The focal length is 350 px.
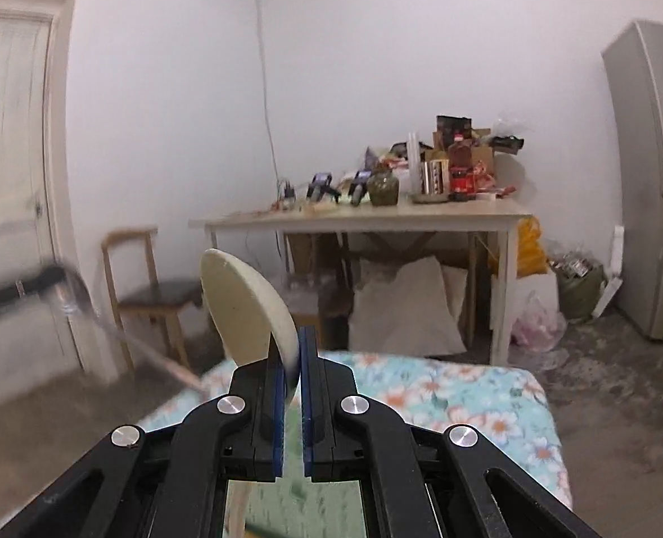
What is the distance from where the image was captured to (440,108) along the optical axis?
192.0 cm

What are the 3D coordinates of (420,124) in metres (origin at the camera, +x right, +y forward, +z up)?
(0.580, 2.001, 0.898)

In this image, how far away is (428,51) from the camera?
72.71 inches

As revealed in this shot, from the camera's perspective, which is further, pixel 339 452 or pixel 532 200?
pixel 532 200

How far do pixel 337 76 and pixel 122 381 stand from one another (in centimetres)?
229.3

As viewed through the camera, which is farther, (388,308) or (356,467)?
(388,308)

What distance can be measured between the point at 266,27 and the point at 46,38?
1742 millimetres

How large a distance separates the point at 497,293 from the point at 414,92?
132.4 centimetres

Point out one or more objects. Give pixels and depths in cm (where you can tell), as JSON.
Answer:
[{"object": "cream spoon", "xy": [246, 314]}, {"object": "flowered cloth", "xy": [458, 390], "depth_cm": 44.3}]

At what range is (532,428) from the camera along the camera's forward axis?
0.35 meters

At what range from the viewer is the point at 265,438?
0.235ft

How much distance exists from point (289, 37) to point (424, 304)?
2.17 m

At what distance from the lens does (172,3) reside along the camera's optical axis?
57.87 inches

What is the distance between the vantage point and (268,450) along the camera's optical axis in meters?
0.07

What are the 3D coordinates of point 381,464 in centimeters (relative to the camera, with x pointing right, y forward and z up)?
(1.1, 6.0, -3.9)

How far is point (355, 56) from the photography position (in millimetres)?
2052

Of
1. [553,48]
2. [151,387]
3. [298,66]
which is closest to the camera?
[151,387]

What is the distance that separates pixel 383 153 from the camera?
185.3cm
